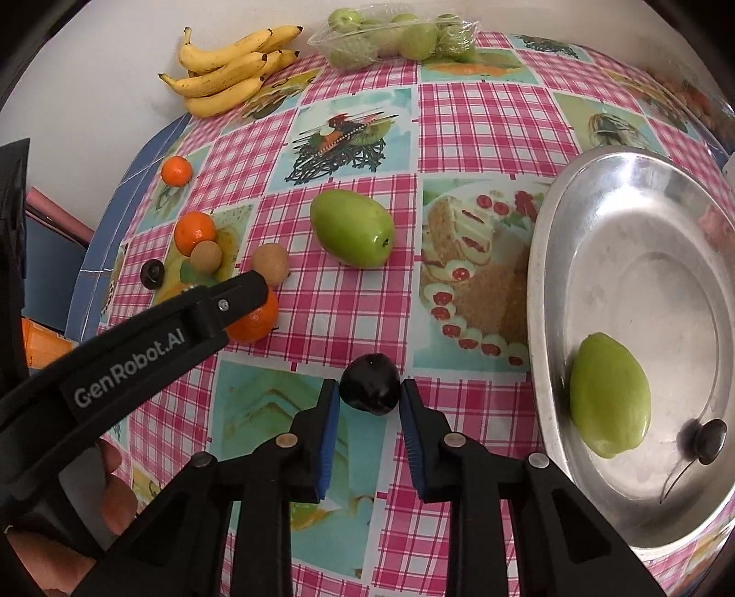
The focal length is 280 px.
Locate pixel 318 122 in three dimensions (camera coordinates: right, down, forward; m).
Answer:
(-0.044, -0.177, 0.212)

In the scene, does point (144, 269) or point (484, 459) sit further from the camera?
point (144, 269)

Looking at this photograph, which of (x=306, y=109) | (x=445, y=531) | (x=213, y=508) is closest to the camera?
(x=213, y=508)

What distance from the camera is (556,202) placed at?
0.10 meters

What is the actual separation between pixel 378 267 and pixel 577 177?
4.78 inches

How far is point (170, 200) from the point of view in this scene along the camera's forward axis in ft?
0.87

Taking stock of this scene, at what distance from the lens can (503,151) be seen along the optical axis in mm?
151

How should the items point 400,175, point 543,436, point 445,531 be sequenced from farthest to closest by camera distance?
point 400,175 → point 445,531 → point 543,436

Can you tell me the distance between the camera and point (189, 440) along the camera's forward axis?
0.522 ft

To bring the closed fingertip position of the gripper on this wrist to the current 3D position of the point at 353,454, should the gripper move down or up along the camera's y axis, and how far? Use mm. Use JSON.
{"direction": "down", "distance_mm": 33}

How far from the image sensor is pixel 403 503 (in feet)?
0.37

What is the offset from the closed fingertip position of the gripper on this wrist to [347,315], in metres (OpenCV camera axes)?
(-0.011, -0.037, 0.022)

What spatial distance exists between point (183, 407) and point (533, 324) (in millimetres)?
222

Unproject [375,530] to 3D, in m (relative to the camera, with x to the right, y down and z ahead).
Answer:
(0.005, 0.109, 0.112)

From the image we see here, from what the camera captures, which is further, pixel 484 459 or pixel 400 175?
pixel 400 175

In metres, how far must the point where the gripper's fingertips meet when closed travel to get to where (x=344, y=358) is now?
0.02

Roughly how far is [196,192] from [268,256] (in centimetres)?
18.5

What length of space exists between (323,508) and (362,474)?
0.103 feet

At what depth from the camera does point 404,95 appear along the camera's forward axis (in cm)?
19.1

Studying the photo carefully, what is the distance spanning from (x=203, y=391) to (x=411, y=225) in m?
0.17

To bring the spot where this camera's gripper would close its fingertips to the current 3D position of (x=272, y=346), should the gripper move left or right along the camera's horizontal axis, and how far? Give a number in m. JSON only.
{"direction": "left", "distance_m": 0.056}

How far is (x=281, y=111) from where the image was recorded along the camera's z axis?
0.24 m

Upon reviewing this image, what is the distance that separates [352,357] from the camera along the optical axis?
0.14 meters

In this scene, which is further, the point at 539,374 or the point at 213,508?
the point at 539,374

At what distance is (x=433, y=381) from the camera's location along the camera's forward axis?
128 mm

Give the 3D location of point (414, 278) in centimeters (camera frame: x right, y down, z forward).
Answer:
(2.5, -2.0, 14.5)

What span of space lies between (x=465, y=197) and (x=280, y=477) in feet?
0.54
